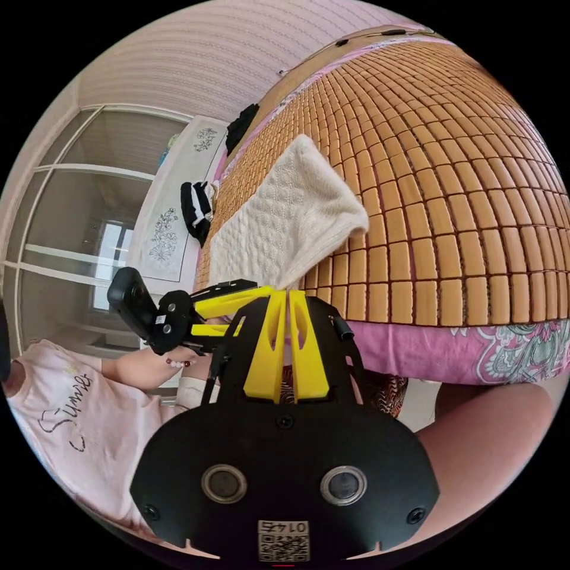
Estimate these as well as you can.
depth from camera for the point at (x=147, y=207)
Measure in millimetres. A rough figure will do.
999

From this vantage point, how far off is the point at (x=401, y=277) in millimetres? A rough figure will do.
154

How far is the point at (x=161, y=244) from where the picture was taken in millimetres? A rough figure will do.
1082

The point at (x=390, y=313) to the point at (x=401, y=277), how far in millimetres? A rough figure will do.
40

quick q: the point at (x=390, y=313) under 380mm from the cam? Return a boolean.
True

which is nearer, the point at (x=158, y=171) or the point at (x=227, y=382)
point at (x=227, y=382)

What depth does the camera see the point at (x=249, y=359) at in millimetres? A rough figure will do.
70

